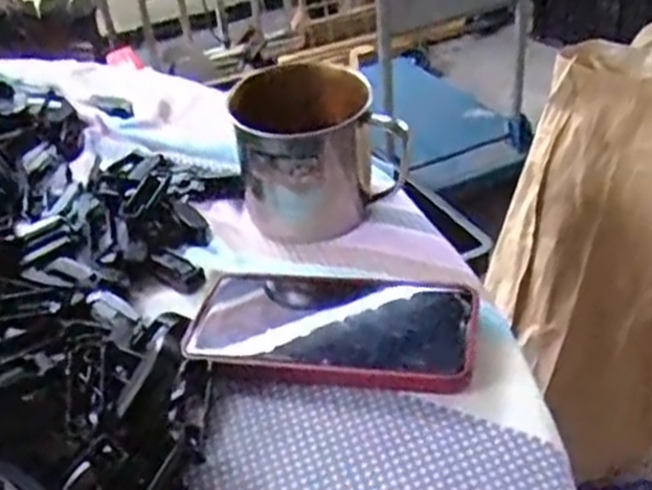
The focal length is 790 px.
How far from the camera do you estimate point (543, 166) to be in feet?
3.521

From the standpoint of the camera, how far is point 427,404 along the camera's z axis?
0.405m

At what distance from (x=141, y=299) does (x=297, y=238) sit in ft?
0.369

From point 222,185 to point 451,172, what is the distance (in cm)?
151.2

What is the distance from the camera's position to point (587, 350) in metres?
1.182

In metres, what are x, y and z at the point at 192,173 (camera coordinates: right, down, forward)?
(-0.101, -0.054, 0.595)

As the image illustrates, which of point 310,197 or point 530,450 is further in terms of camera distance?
point 310,197

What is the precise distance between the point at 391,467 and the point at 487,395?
6.7cm

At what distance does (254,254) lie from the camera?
52.8 centimetres

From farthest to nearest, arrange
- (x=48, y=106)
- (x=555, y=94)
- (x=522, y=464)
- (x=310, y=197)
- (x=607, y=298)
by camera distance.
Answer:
(x=607, y=298) → (x=555, y=94) → (x=48, y=106) → (x=310, y=197) → (x=522, y=464)

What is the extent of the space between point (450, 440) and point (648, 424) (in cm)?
91.5

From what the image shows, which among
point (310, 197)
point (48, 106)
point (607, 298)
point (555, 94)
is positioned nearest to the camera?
point (310, 197)

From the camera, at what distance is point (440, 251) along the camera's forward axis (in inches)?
20.07

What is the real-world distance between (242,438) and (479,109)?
189.3cm

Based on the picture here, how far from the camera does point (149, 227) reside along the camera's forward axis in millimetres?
527

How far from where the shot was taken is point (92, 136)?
0.675 meters

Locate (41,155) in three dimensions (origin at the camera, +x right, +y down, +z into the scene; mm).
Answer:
(-234, -74, 647)

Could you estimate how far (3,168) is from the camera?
604 millimetres

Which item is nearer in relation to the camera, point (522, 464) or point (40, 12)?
point (522, 464)

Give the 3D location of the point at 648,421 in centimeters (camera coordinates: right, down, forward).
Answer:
(48.0, 26.3, 118.2)

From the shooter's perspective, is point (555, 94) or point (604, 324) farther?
point (604, 324)

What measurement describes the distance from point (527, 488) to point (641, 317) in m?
0.842

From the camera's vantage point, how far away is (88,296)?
0.476 m
